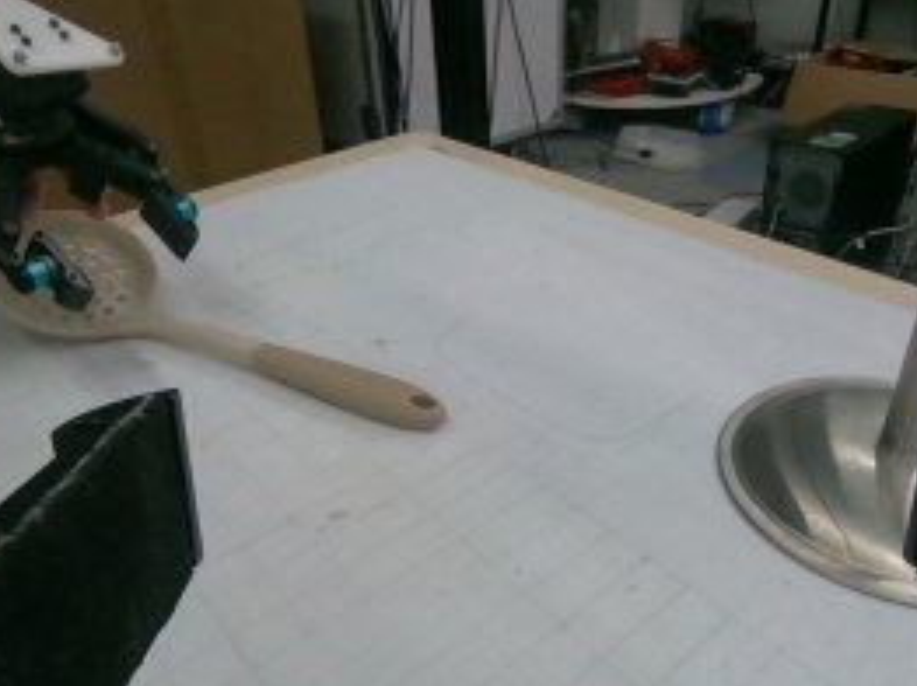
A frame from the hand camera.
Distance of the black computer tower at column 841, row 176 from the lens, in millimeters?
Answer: 1578mm
